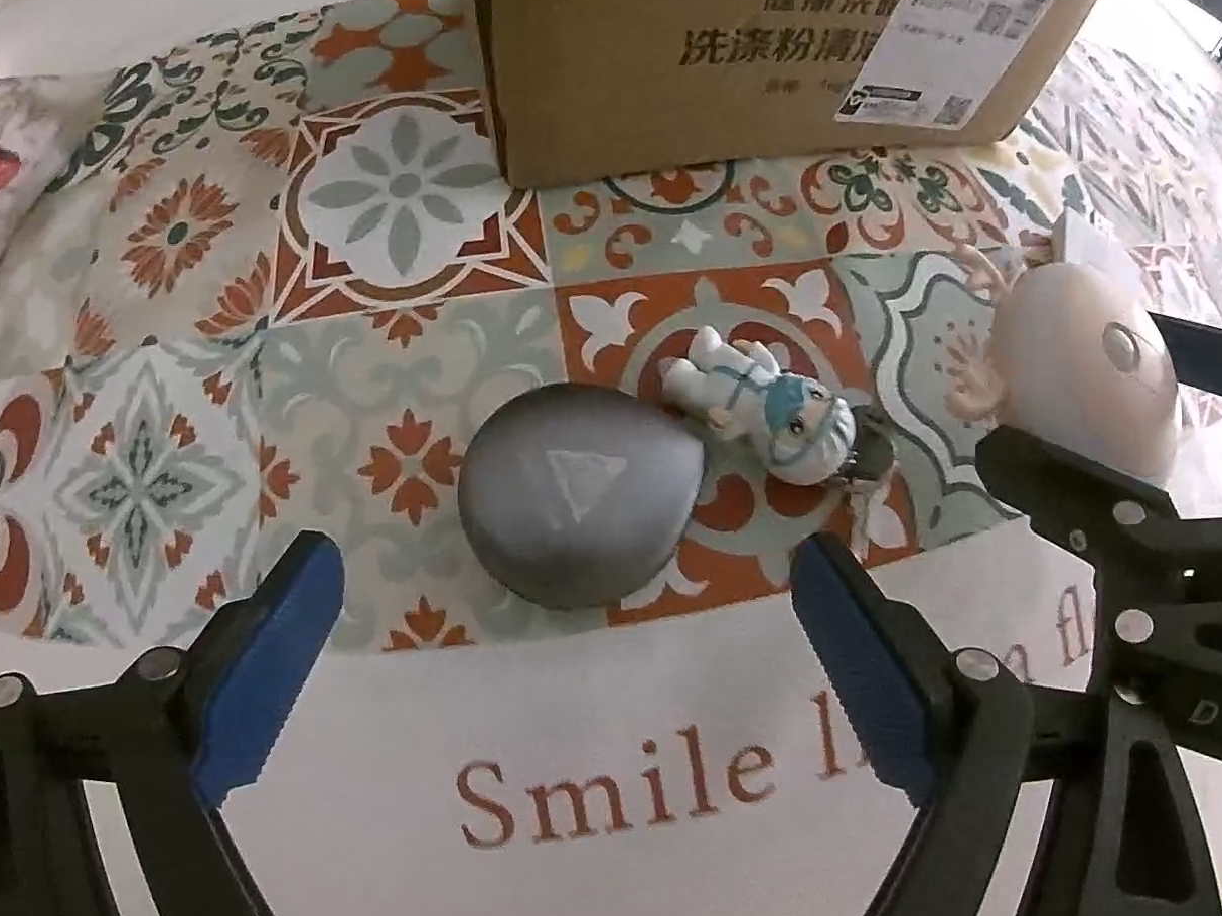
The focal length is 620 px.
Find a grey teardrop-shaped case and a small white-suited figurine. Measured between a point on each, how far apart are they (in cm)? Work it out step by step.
Grey teardrop-shaped case: pixel (581, 484), depth ≈ 13.6 cm
Small white-suited figurine: pixel (799, 430), depth ≈ 14.6 cm
Offset in the image plane ≈ 5.6 cm
Depth offset = 14.6 - 13.6 = 1.0 cm
Straight-line distance = √(offset in the image plane² + depth offset²) = √(5.6² + 1.0²) = 5.7 cm
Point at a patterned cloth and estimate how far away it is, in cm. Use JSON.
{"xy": [279, 289], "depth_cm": 19.0}
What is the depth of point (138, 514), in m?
0.16
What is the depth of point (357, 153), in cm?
21.4
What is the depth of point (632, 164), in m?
0.20
